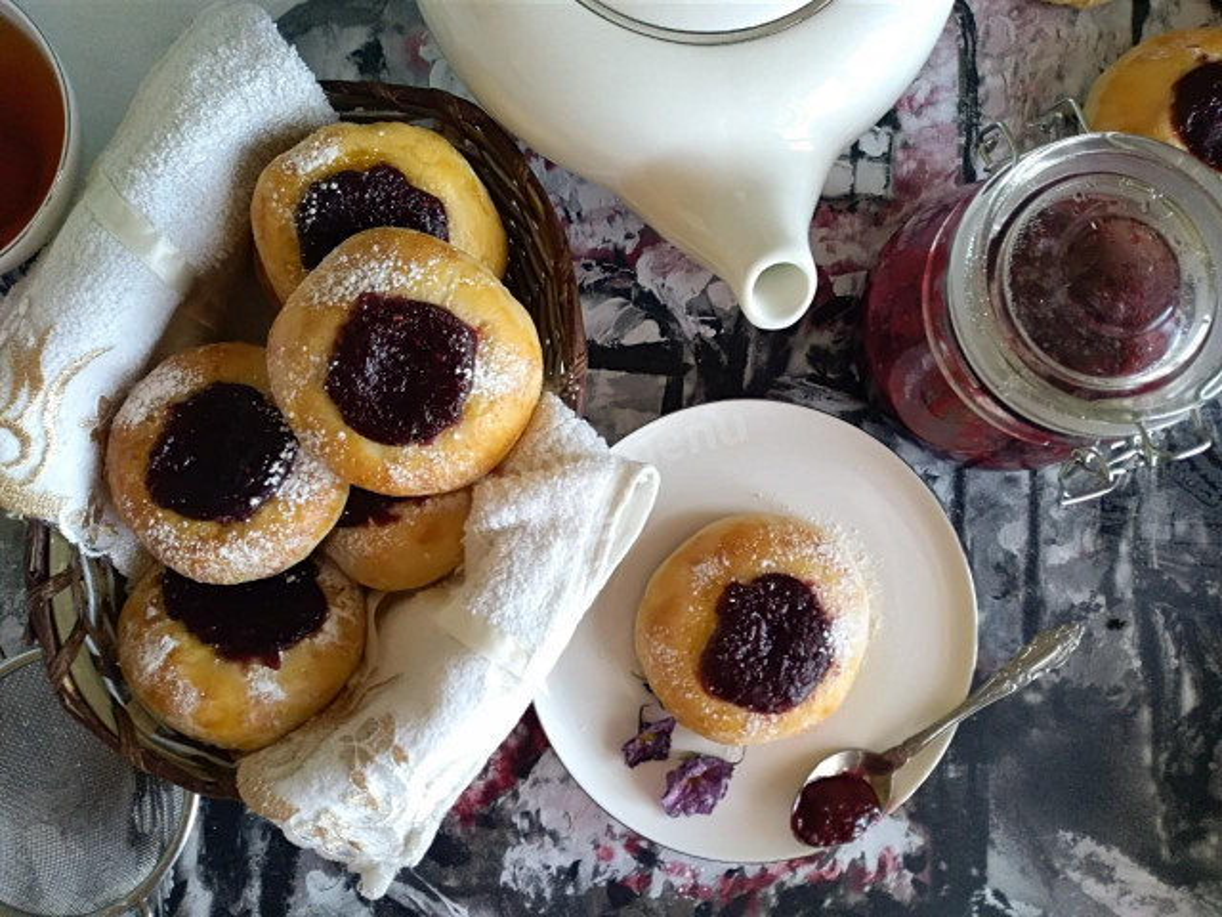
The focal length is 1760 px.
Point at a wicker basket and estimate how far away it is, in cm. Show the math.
Location: (94, 581)
Edges: (71, 713), (524, 157)
Size in the image = sqrt((524 - 71)^2 + (713 - 157)^2) = 717 px
True size ≈ 25.9 cm
Distance from the camera = focal length * true size / size in the image = 1760 * 25.9 / 717 = 63.6 cm
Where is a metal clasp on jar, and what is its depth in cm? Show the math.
Location: (1127, 459)
Edges: (1060, 486), (1207, 428)
Size in the image = sqrt((1207 - 1060)^2 + (486 - 428)^2) = 158 px
True size ≈ 6.0 cm
Distance from the camera = focal length * true size / size in the image = 1760 * 6.0 / 158 = 66.8 cm
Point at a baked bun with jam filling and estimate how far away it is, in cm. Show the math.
Location: (405, 365)
Edges: (293, 293), (518, 436)
Size in the image = sqrt((518 - 293)^2 + (436 - 293)^2) = 267 px
True size ≈ 8.8 cm
Distance from the camera = focal length * true size / size in the image = 1760 * 8.8 / 267 = 58.0 cm
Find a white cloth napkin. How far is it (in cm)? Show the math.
Location: (457, 656)
Edges: (312, 847), (610, 453)
Size in the image = sqrt((610 - 312)^2 + (847 - 453)^2) = 494 px
True size ≈ 16.8 cm
Distance from the camera = focal length * true size / size in the image = 1760 * 16.8 / 494 = 59.9 cm
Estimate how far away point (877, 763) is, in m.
0.69
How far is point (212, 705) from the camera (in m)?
0.62
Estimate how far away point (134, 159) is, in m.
0.61
